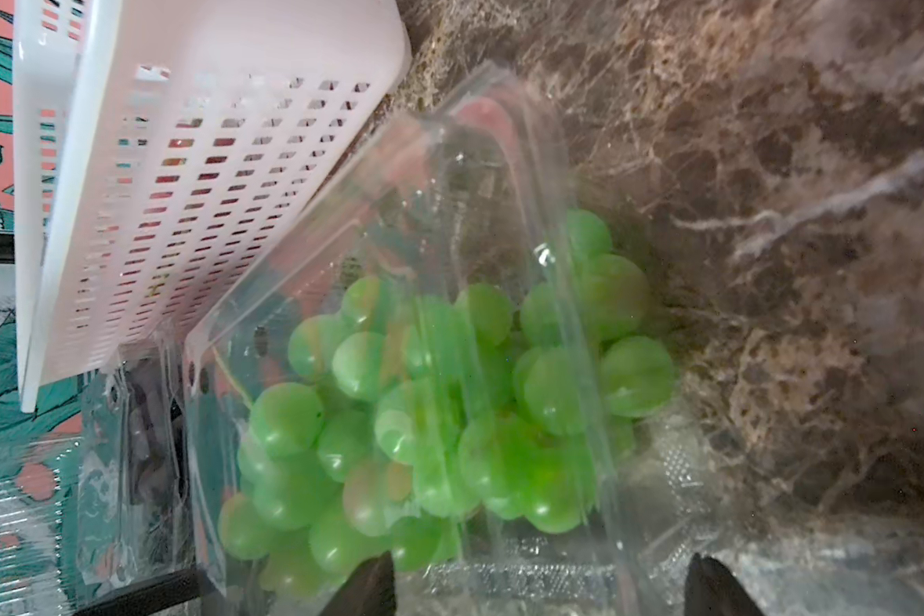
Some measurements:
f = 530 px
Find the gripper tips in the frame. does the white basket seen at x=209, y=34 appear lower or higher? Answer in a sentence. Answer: The white basket seen at x=209, y=34 is higher in the frame.
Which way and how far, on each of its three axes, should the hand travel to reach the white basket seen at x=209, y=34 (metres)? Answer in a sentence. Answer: You'd move 0.092 metres left, 0.080 metres up and 0.096 metres forward.
